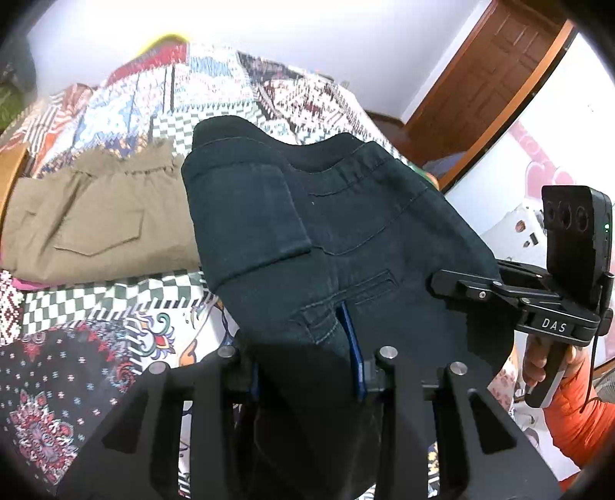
**How far from the spot at (181, 334) is the spot at (161, 366), in metres? Roughly is fine. Return JSON.**
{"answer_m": 0.15}

**How far does the spot at (161, 366) lie from the point of view of this shot, in metres? Roughly is fine. Return JSON.**
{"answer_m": 0.06}

**Need the farther of the spot at (297, 137) and the spot at (181, 334) from the camera. Return JSON.**
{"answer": "spot at (297, 137)"}

**How far is the spot at (168, 250) from me, looking through this camera, in metres? Roughly is fine. Return JSON.**
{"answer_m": 0.19}

**The spot at (476, 112) or the spot at (201, 167): which one is nearer the camera? Return JSON.**
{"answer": "spot at (201, 167)"}

**How far does the camera sit from the spot at (424, 238), in metres? Roughly is fine. Return JSON.**
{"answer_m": 0.15}

